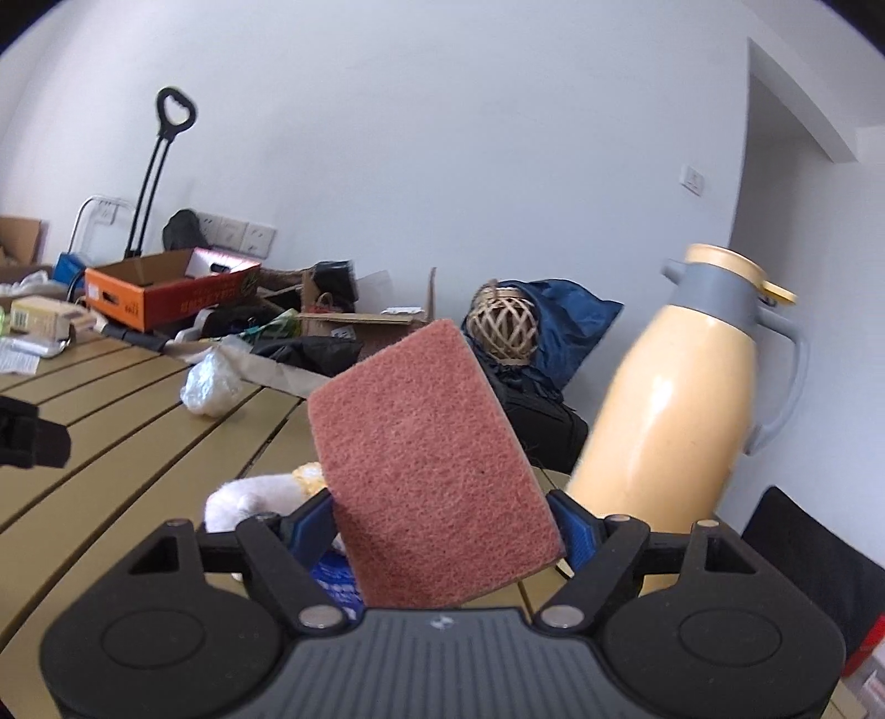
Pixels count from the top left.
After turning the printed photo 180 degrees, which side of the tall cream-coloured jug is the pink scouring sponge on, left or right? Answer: Right
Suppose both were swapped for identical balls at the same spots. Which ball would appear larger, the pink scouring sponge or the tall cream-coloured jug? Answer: The pink scouring sponge
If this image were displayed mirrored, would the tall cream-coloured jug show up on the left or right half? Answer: Left
